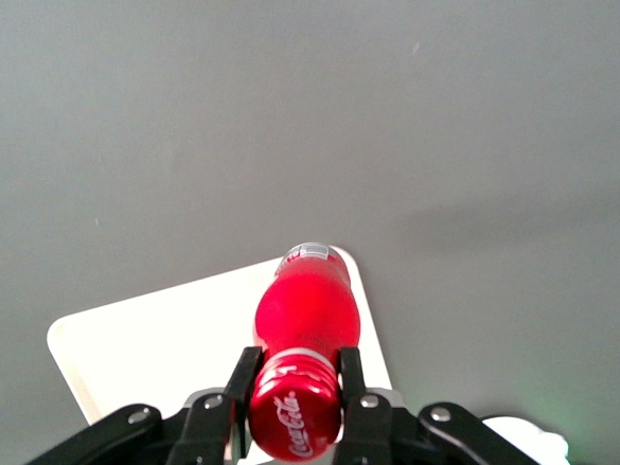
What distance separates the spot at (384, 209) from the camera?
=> 44.9 centimetres
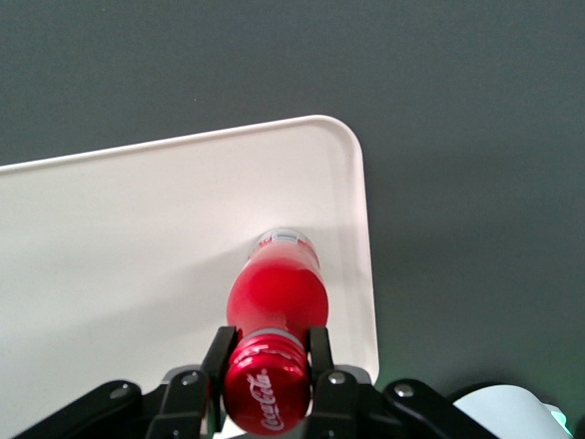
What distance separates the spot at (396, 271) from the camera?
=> 33.6 centimetres
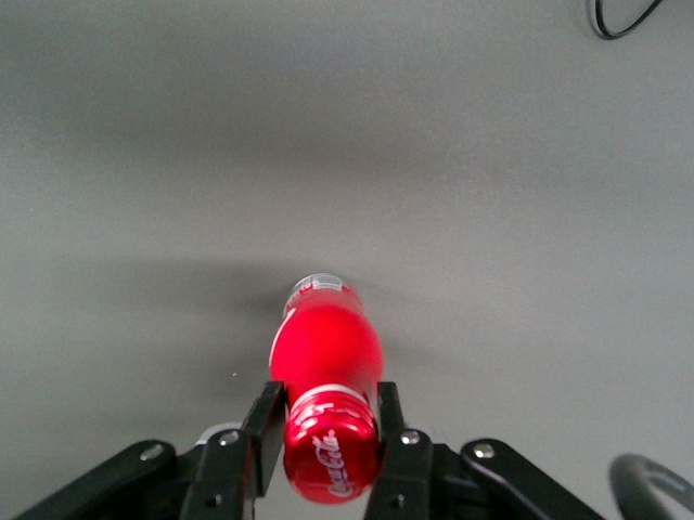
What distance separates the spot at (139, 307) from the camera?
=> 28.0 centimetres
